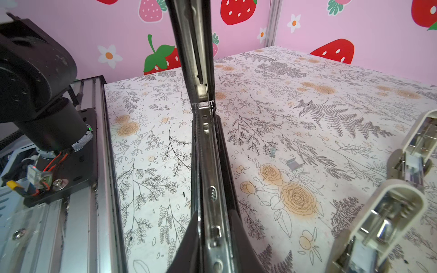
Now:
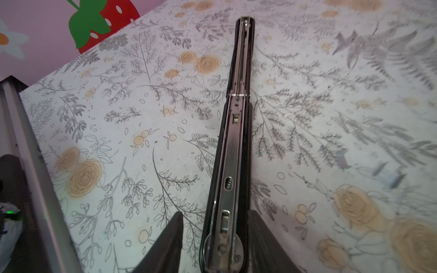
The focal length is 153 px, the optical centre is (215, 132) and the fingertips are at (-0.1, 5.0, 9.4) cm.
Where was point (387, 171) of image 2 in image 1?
[294, 163]
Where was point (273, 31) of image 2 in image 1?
[264, 90]
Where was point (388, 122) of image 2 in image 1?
[307, 144]
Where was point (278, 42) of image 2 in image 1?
[264, 95]
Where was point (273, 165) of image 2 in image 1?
[234, 147]
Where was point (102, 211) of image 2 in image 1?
[133, 144]
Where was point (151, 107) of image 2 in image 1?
[177, 108]
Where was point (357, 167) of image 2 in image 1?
[279, 158]
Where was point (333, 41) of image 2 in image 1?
[296, 102]
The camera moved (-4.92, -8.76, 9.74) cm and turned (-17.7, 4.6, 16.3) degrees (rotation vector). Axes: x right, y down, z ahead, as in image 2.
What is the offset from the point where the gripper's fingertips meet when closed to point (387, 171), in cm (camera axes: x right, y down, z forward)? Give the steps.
In image 1: (294, 163)
Lens distortion: small
Without the rotation = (294, 163) rotated by (17.7, -4.6, -16.3) degrees = (278, 95)
Shift in x = 278 - 387 = -109 px
Pixels from centre = 278 - 215 = 63 px
Depth = (focal length · move right - pixels from centre · move ahead) / shift = (153 · (-4.92) - 63 · 9.74) / (-109) = (-752.76 - 613.62) / (-109) = -1366.38 / (-109) = 12.5 cm
Right of the camera = (x - centre x) · depth / focal length = (387 - 215) · 12.5 / 153 = 14.1 cm
Down from the camera = (y - centre y) · depth / focal length = (171 - 132) · 12.5 / 153 = 3.2 cm
Offset = (right, down, depth) - fingertips = (14.1, 3.2, 12.5) - (-0.1, 5.0, 9.4) = (14.2, -1.8, 3.1) cm
Between the fingers? no
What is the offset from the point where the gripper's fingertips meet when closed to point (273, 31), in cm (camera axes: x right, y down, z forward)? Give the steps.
In image 1: (264, 90)
Lens distortion: small
Without the rotation = (264, 90) rotated by (17.7, -4.6, -16.3) degrees = (235, 22)
Shift in x = 235 - 273 = -38 px
Pixels from centre = 235 - 215 = 20 px
Depth = (focal length · move right - pixels from centre · move ahead) / shift = (153 · (-4.92) - 20 · 9.74) / (-38) = (-752.76 - 194.8) / (-38) = -947.56 / (-38) = 24.9 cm
Right of the camera ≈ 9.4 cm
Down from the camera ≈ -15.4 cm
Offset = (right, down, depth) - fingertips = (9.4, -15.4, 24.9) - (-0.1, 5.0, 9.4) = (9.5, -20.4, 15.5) cm
Between the fingers? no
